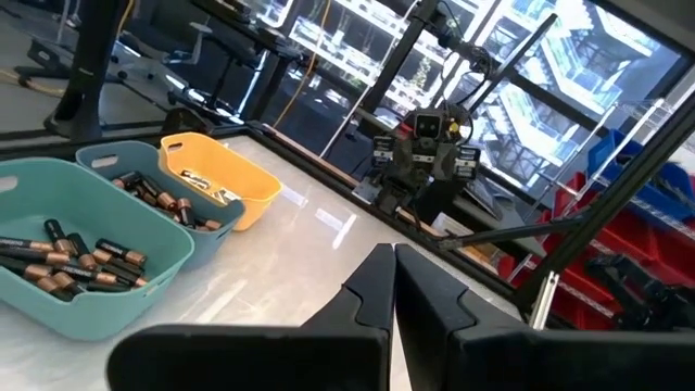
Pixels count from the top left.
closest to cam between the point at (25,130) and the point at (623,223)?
The point at (25,130)

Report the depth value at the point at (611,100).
279 cm

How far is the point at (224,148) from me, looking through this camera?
53 cm

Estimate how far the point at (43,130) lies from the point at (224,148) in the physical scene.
200 cm

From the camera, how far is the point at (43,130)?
186 cm

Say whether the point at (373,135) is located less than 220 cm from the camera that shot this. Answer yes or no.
Yes

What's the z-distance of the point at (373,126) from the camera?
113 cm

